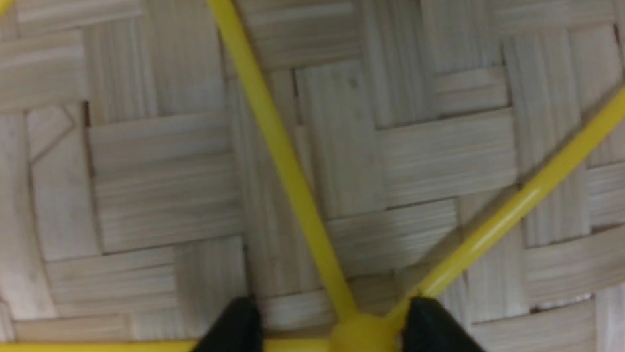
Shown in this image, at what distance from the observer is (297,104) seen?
112 millimetres

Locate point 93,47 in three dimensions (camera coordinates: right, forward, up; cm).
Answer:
(-4.1, 11.3, 2.4)

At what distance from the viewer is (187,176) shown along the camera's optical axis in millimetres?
114

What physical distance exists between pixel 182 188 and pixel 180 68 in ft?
0.073

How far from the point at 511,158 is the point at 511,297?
0.029 metres

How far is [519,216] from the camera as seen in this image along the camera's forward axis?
11.7cm

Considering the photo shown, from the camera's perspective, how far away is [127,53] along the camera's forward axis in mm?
113

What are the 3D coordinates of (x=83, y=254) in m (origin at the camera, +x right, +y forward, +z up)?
(-0.045, 0.118, -0.015)

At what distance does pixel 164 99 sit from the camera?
0.113 meters

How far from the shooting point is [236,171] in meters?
0.113

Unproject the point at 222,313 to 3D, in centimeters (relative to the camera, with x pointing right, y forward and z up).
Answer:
(-1.6, 10.6, -2.4)

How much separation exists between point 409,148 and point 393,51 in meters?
0.019

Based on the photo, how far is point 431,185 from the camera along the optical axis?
11.6 cm

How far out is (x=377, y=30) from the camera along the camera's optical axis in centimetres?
11.2

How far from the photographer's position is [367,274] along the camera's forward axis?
0.388 feet

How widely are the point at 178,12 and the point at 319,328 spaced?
0.066 metres
